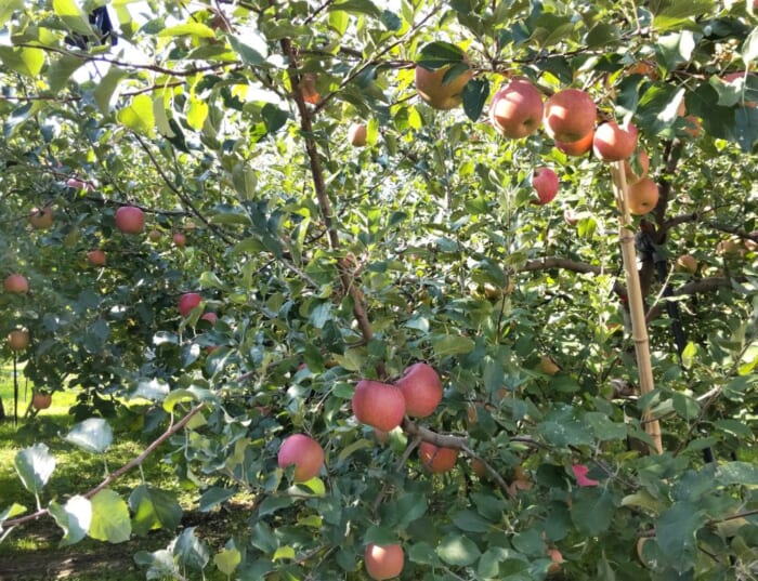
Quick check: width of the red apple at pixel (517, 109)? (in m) about 0.08 m
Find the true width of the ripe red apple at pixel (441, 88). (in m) about 0.07 m
